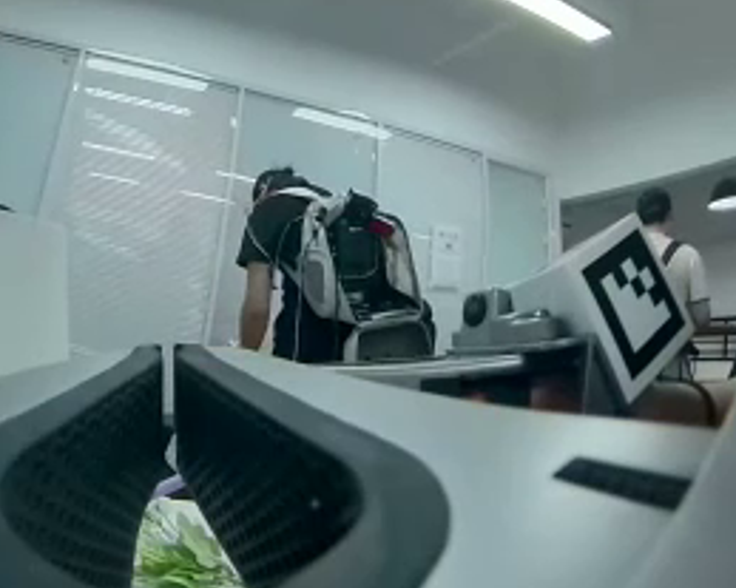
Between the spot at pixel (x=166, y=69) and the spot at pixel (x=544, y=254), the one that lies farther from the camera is the spot at pixel (x=544, y=254).
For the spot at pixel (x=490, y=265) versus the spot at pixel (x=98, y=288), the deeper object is the spot at pixel (x=490, y=265).
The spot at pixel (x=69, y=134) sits 1.9m from the camera.
